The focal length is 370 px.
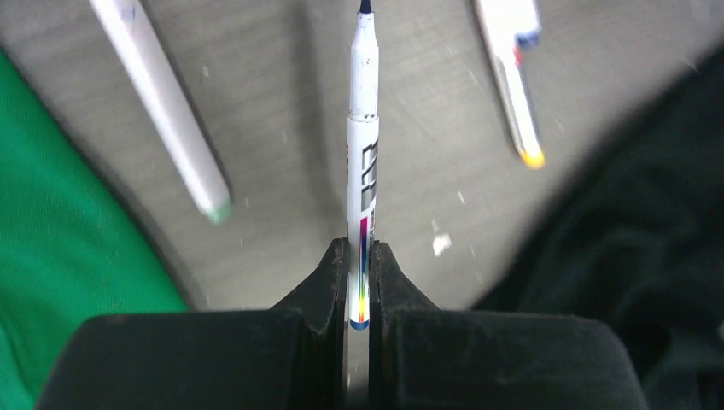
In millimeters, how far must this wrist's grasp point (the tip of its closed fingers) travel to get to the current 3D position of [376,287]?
56

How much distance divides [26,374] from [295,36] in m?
0.15

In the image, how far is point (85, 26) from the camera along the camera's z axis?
0.371ft

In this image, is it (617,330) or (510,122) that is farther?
(617,330)

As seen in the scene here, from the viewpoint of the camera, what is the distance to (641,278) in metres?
0.20

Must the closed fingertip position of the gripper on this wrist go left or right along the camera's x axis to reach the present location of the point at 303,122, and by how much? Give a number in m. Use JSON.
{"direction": "left", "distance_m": 0.020}

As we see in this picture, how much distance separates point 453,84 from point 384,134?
0.112ft

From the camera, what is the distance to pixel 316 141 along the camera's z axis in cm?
14.7

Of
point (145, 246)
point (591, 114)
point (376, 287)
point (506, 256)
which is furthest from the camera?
point (506, 256)

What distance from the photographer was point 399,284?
0.10 m

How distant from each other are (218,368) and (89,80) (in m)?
0.13

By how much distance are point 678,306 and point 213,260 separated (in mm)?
264

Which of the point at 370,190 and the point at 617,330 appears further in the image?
the point at 617,330

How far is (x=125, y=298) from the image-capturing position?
5.69 inches

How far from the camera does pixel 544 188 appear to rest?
184 millimetres

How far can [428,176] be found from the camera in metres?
0.17

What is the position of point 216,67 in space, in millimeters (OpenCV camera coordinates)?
(-50, -48, 127)

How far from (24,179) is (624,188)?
247mm

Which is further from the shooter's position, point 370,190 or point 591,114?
point 591,114

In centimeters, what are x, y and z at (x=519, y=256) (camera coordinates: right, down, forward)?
(8.6, 2.7, 20.1)

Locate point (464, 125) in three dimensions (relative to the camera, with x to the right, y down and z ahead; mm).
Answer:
(44, -35, 158)

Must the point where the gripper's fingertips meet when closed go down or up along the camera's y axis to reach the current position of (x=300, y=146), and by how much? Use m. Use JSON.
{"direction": "up", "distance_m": 0.042}

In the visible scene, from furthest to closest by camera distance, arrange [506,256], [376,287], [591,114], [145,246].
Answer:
[506,256] → [591,114] → [145,246] → [376,287]

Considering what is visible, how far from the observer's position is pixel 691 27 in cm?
15.9

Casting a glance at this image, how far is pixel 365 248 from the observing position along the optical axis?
13.0cm

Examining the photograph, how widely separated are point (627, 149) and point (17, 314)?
0.846 ft

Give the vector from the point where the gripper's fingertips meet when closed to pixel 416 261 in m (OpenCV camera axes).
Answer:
(0.030, 0.010, 0.040)
